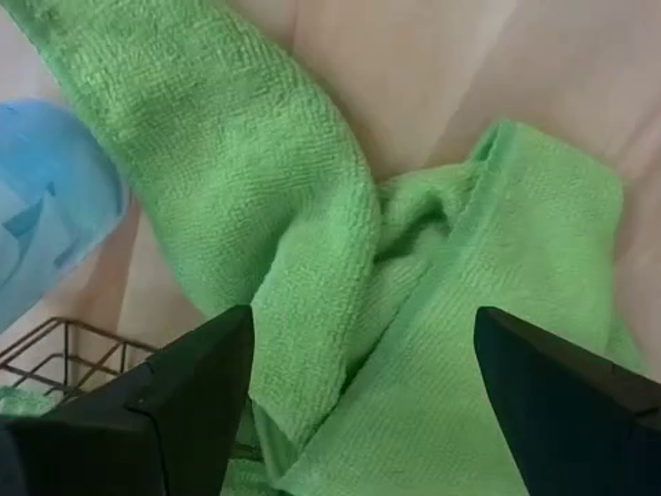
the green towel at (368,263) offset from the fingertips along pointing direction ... 24 millimeters.
